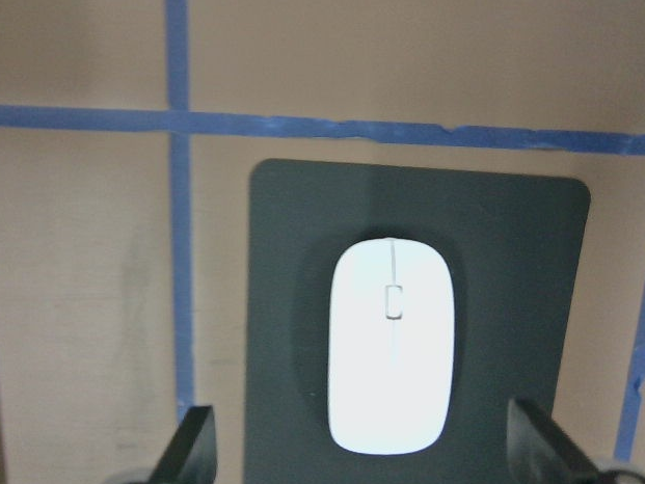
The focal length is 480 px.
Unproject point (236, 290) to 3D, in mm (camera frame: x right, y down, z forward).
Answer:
(-43, 24, 239)

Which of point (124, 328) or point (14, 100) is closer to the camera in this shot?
point (14, 100)

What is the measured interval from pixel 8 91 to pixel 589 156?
26.9 cm

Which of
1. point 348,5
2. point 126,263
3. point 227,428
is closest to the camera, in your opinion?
point 348,5

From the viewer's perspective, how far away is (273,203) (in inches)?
9.04

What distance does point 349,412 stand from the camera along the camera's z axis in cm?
23.2

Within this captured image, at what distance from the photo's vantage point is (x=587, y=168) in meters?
0.229

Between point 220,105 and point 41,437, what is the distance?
0.652 feet

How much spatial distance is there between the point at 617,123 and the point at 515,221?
64 mm

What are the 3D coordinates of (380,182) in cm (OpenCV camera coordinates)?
(2.7, -2.8, 22.8)

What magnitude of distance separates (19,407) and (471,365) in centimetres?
23.6

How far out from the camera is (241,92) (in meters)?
0.218

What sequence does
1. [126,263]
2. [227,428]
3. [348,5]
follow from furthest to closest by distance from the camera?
[227,428] → [126,263] → [348,5]

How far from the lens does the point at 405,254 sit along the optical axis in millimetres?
220

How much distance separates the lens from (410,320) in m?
0.220

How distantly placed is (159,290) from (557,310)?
0.200m

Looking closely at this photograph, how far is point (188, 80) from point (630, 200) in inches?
8.52

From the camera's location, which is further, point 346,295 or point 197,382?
point 197,382

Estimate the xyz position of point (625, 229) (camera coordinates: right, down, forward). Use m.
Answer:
(0.148, -0.006, 0.236)

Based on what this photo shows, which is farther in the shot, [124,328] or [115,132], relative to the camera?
[124,328]

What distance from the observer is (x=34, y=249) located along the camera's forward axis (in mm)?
233

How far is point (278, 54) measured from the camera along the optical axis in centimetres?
21.5

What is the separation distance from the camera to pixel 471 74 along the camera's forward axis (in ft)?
0.714
